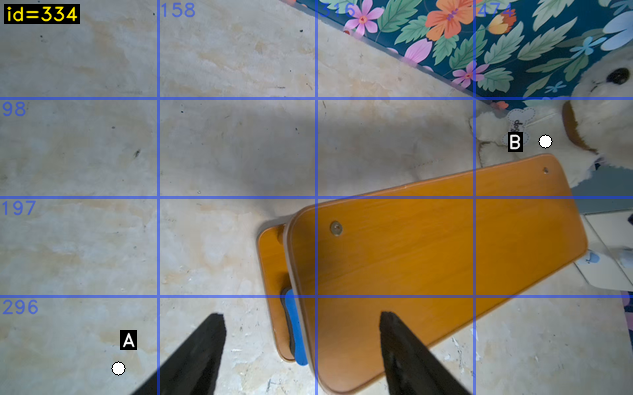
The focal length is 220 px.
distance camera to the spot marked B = 33 cm.
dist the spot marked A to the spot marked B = 59 cm.
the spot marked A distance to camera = 20 cm.
